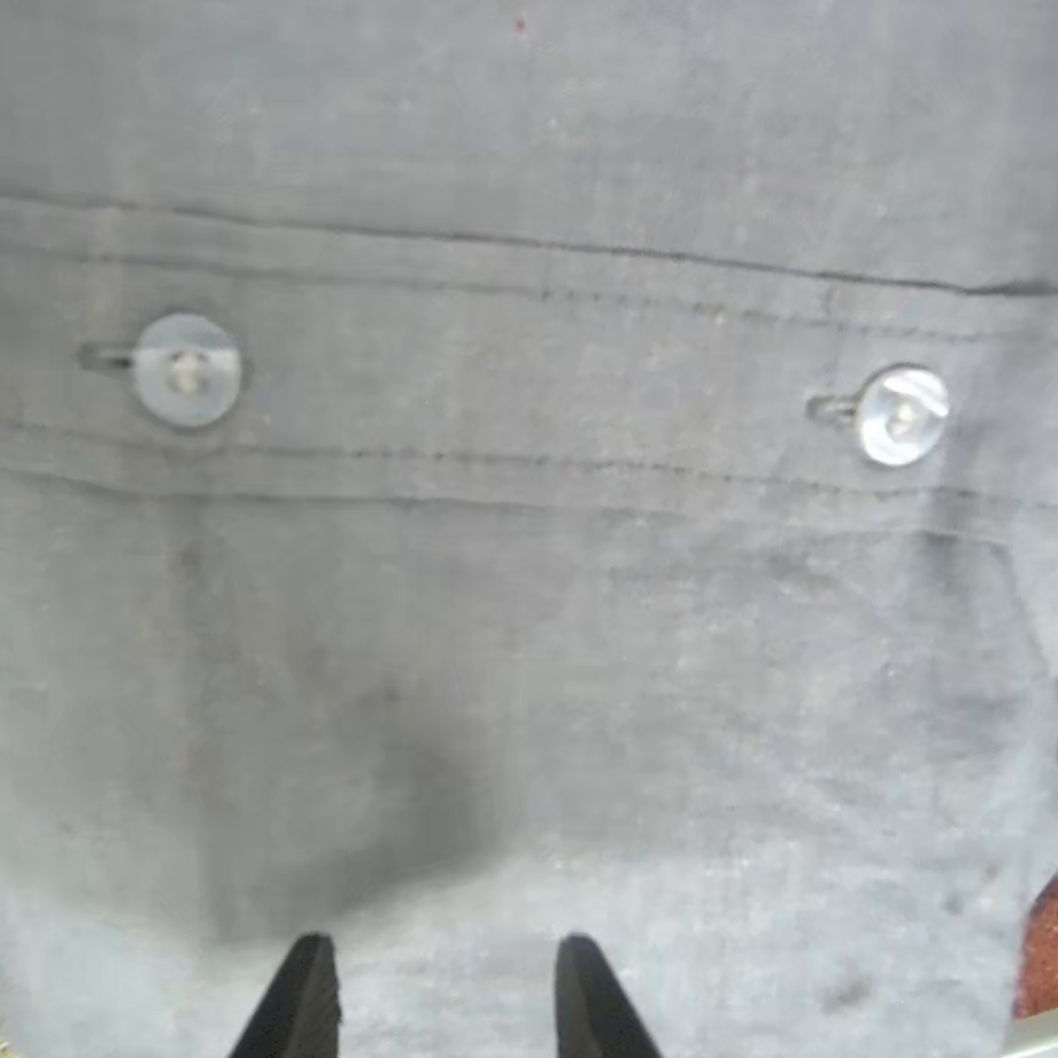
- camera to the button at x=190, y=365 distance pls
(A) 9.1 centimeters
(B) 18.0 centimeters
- (A)
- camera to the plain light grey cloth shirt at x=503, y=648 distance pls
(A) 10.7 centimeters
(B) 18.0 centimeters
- (A)
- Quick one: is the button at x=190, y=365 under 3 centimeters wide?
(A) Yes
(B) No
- (A)
